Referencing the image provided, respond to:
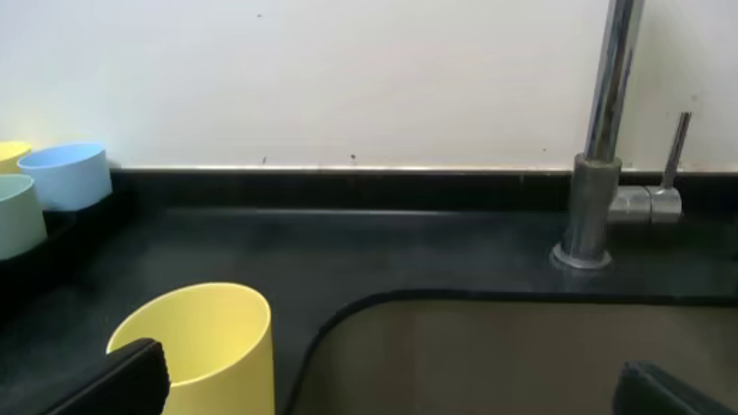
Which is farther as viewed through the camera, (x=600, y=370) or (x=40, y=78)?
(x=40, y=78)

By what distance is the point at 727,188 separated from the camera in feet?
1.48

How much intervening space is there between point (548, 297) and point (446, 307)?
8.3 cm

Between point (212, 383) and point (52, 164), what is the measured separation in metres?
0.42

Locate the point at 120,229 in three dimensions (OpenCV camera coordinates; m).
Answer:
(-0.269, 0.024, 0.513)

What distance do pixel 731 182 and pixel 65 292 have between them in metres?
0.64

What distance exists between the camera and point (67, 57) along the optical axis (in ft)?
1.66

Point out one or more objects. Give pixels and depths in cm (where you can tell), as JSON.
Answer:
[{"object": "yellow cup", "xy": [202, 363]}, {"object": "sink", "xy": [507, 363], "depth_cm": 37.9}, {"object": "tap", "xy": [611, 109], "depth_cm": 34.8}]

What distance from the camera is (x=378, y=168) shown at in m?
0.50

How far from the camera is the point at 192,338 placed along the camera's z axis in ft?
0.86

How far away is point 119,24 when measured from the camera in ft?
1.58

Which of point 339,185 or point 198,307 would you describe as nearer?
point 198,307

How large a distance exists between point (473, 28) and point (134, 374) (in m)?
0.43

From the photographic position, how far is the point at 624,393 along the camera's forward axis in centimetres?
9.5

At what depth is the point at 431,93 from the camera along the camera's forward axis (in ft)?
1.54

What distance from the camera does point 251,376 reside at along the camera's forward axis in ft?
0.73

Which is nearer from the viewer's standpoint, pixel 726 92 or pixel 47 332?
pixel 47 332

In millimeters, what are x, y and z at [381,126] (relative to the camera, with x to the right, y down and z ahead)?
(14, -86, 490)
